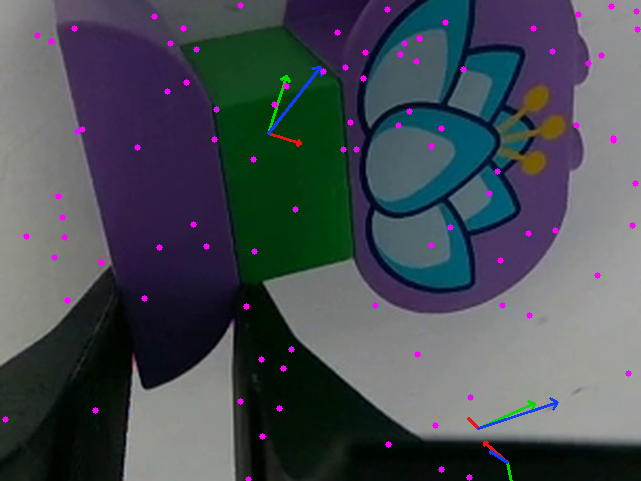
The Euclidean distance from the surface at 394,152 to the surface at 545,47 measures 3 centimetres.
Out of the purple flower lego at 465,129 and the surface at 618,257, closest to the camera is the purple flower lego at 465,129.
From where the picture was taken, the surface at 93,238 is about 15 centimetres away.
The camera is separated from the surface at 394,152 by 13 centimetres.
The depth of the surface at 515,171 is 14 centimetres.
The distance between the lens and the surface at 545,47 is 13 centimetres.
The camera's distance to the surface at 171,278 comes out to 12 centimetres.
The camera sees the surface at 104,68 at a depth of 10 centimetres.
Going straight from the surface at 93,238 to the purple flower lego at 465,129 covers 7 centimetres.
